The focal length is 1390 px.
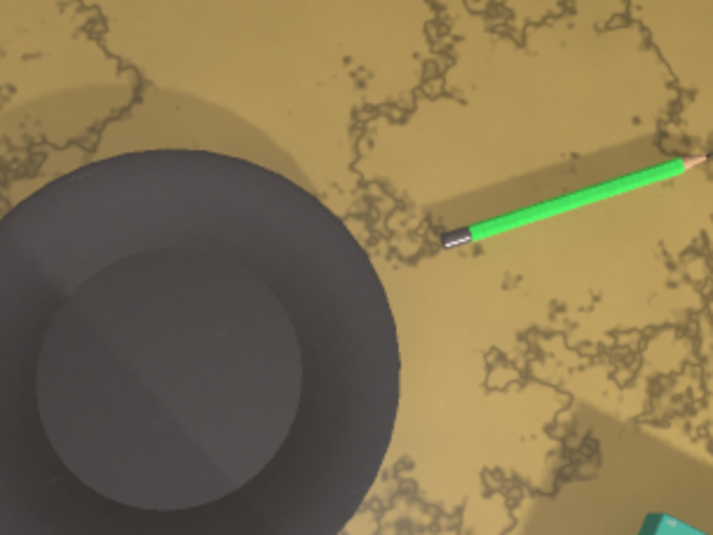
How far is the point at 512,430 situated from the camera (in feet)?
2.149

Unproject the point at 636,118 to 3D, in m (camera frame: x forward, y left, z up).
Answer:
(0.684, -0.141, 0.074)

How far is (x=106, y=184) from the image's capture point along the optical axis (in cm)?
65.1

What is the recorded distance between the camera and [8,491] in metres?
0.628

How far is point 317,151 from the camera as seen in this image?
67.3cm

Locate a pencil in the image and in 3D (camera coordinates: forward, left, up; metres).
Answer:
(568, 200), at (0.667, -0.103, 0.032)

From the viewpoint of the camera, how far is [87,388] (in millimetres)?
645

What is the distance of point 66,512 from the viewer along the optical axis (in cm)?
63.0

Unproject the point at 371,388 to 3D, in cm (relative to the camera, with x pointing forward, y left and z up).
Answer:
(64.1, -0.7, -5.5)

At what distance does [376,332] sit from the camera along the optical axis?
64.5cm

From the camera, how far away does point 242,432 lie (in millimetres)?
645
